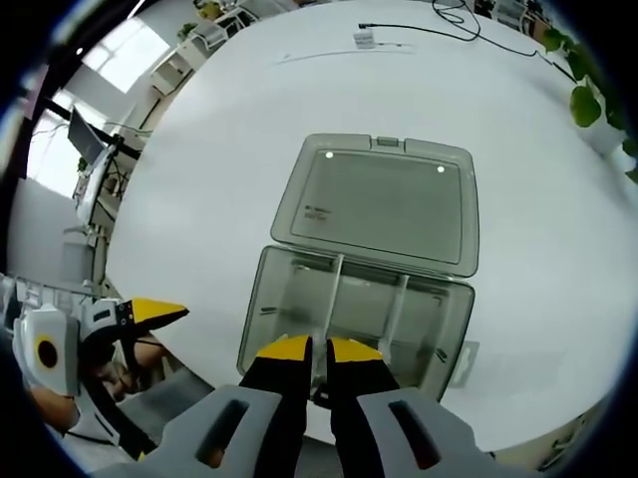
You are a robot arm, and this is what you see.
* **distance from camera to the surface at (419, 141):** 16.2 centimetres.
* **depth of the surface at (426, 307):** 15.9 centimetres.
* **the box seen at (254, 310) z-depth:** 16.0 centimetres.
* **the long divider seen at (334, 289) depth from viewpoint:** 18.3 centimetres.
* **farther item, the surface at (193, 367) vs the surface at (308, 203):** The surface at (193, 367).
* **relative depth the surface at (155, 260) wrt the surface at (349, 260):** 13.5 centimetres.
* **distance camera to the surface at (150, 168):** 38.3 centimetres.
